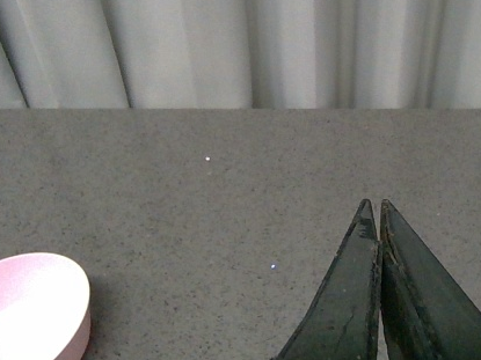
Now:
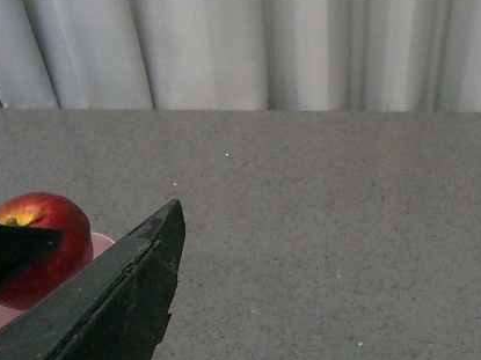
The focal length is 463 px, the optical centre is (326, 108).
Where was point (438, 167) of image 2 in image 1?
[434, 170]
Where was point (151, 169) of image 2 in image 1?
[125, 176]
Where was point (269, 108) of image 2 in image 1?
[253, 106]
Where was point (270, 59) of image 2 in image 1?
[254, 54]
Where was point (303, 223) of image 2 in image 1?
[289, 236]
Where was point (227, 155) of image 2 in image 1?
[208, 159]
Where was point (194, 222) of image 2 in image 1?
[171, 236]
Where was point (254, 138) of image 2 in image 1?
[237, 140]
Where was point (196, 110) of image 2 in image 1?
[175, 109]
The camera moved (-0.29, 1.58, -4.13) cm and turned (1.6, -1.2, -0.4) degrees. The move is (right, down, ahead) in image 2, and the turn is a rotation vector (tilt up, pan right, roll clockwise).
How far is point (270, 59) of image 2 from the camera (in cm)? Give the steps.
Match in image 1: (254, 54)
Lens distortion: small
With the camera's turn undone = (254, 54) rotated by (-1.6, 1.2, 0.4) degrees = (264, 67)
Parallax in y = 67 - 59 = 8 px, too small to triangulate
Depth by eye ≈ 69.3 cm
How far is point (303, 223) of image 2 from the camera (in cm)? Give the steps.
Match in image 1: (289, 236)
Lens distortion: small
With the camera's turn undone = (289, 236) rotated by (-1.6, 1.2, 0.4) degrees = (298, 250)
Parallax in y = 250 - 223 = 27 px
Pixels from centre = 250 - 108 = 142 px
Depth = (focal length * move down - pixels from centre * move ahead) / parallax = (463 * 1.58 - 142 * (-4.13)) / 27 = (731.54 - (-586.46)) / 27 = 1318 / 27 = 48.8 cm
